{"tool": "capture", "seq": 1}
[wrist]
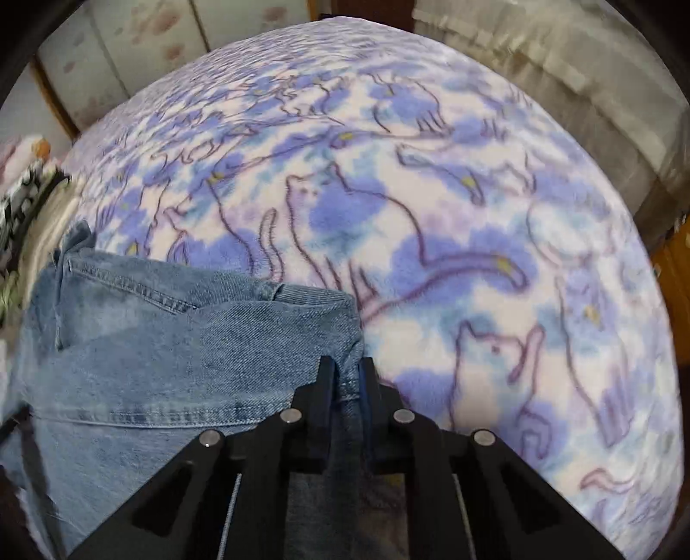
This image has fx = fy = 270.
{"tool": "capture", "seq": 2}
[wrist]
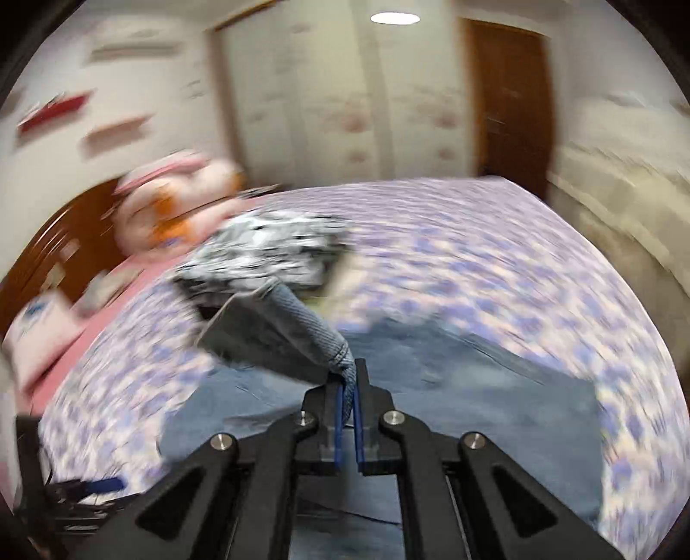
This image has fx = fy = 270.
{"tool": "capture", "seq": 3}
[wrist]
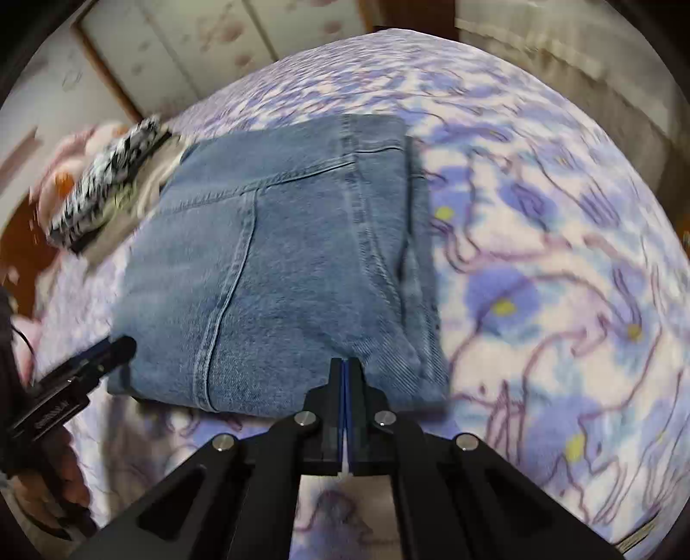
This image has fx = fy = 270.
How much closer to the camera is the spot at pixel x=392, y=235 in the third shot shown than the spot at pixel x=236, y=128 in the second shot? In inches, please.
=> 69.1 inches
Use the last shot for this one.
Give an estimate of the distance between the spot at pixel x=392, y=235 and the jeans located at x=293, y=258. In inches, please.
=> 2.5 inches
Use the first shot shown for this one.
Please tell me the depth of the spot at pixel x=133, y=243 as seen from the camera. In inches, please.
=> 6.7 inches
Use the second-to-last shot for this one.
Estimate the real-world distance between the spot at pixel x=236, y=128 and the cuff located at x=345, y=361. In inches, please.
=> 101.2 inches
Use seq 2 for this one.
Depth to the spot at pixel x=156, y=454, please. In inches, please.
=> 10.6 inches
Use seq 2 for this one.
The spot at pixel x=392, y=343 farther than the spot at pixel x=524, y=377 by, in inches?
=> 3.8 inches
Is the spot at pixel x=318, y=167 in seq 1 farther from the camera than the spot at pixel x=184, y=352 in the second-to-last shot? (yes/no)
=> no
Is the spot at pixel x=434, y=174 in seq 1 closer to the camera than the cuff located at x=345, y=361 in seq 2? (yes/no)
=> no
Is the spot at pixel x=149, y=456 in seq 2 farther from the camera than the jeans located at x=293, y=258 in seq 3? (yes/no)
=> yes
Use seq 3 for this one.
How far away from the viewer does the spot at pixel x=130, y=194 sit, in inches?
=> 12.9 inches
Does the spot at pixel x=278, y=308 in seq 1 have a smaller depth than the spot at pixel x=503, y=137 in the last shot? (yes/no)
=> yes
